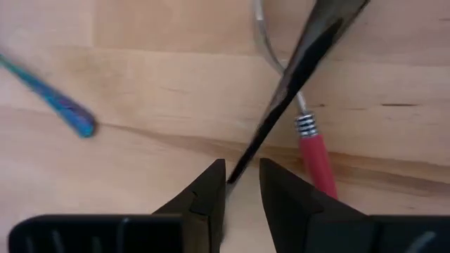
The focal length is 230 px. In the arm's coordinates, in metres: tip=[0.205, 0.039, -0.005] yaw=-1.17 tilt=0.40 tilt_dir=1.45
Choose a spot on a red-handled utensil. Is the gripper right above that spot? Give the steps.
Red-handled utensil: at (317, 158)
Where the gripper would land: (249, 161)
Offset right in the image ≈ 0.032 m
Offset up in the image ≈ 0.006 m
Image right, in the arm's axes = (cos(yaw), sin(yaw)) = (cos(-1.17), sin(-1.17)) = (0.390, -0.921)
Image up, in the arm's axes = (-sin(yaw), cos(yaw)) = (0.921, 0.390)
Move = offset right × image right + offset up × image up = 0.032 × (0.390, -0.921) + 0.006 × (0.921, 0.390) = (0.018, -0.027) m
Goal = tip + move = (0.205, 0.039) + (0.018, -0.027) = (0.223, 0.012) m
Length of the move = √(0.018² + (-0.027)²) = 0.032 m
Lined up (within 0.02 m)? 0.032 ≥ 0.02, so no
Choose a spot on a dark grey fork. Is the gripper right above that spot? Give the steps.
Dark grey fork: at (295, 70)
Where the gripper would land: (249, 161)
Offset right in the image ≈ 0.020 m
Offset up in the image ≈ 0.045 m
Image right, in the arm's axes = (cos(yaw), sin(yaw)) = (cos(-1.17), sin(-1.17)) = (0.390, -0.921)
Image up, in the arm's axes = (-sin(yaw), cos(yaw)) = (0.921, 0.390)
Move = offset right × image right + offset up × image up = 0.020 × (0.390, -0.921) + 0.045 × (0.921, 0.390) = (0.049, -0.001) m
Goal = tip + move = (0.205, 0.039) + (0.049, -0.001) = (0.254, 0.038) m
Length of the move = √(0.049² + (-0.001)²) = 0.049 m
Lined up (within 0.02 m)? 0.049 ≥ 0.02, so no
